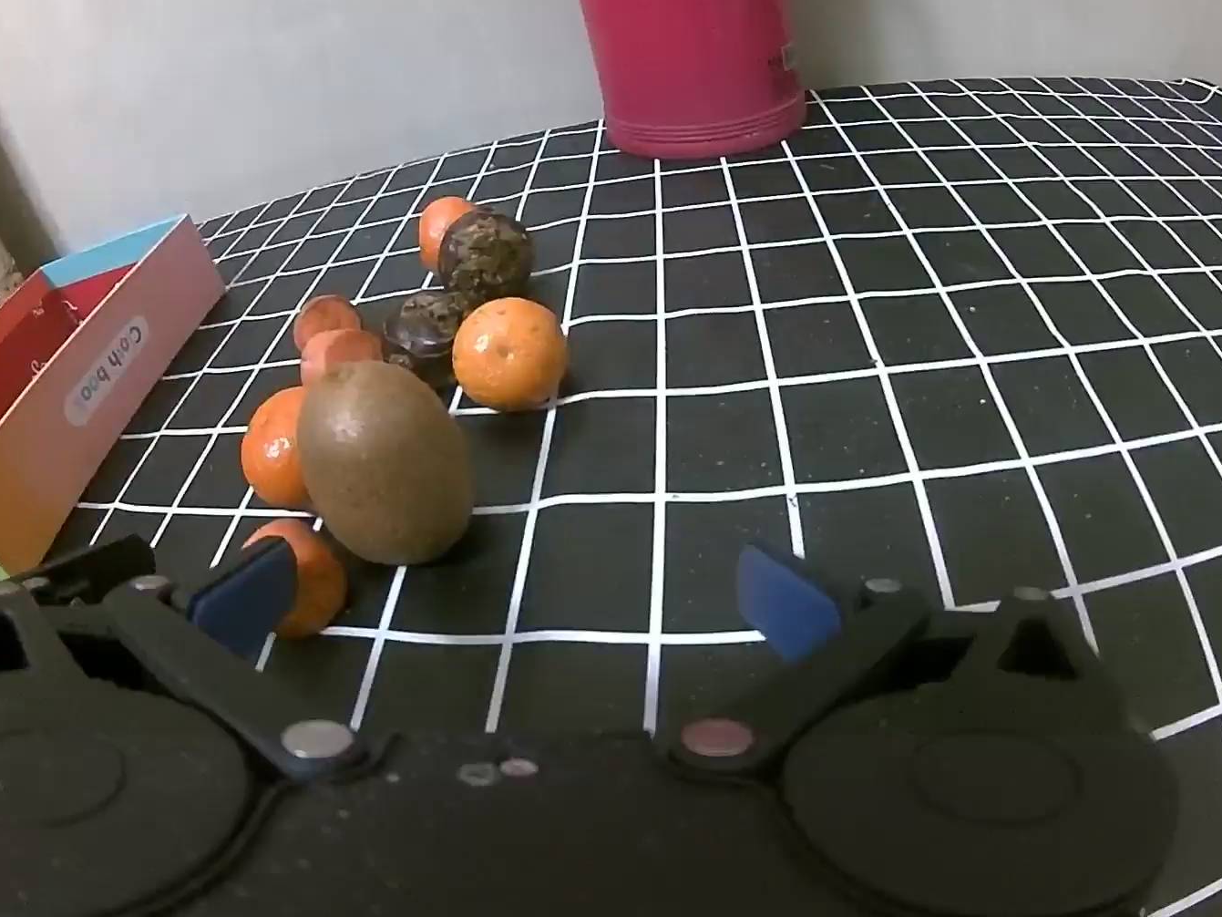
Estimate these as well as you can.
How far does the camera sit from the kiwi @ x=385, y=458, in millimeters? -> 170 millimeters or so.
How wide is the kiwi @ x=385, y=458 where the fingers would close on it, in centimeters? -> 5 centimeters
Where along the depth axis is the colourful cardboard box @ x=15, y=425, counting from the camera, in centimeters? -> Its depth is about 26 centimeters.
